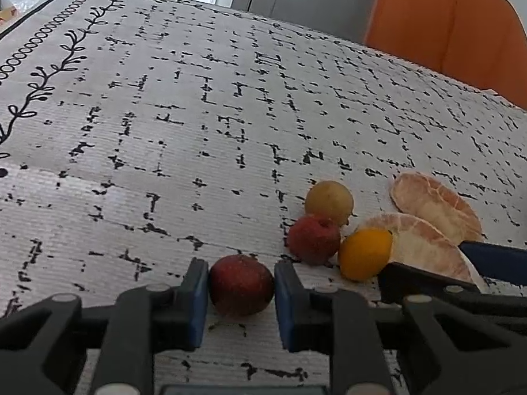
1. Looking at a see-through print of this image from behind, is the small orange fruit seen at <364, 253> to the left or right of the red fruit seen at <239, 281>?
left
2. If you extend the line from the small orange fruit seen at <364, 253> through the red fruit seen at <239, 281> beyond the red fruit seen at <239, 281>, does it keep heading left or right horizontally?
left
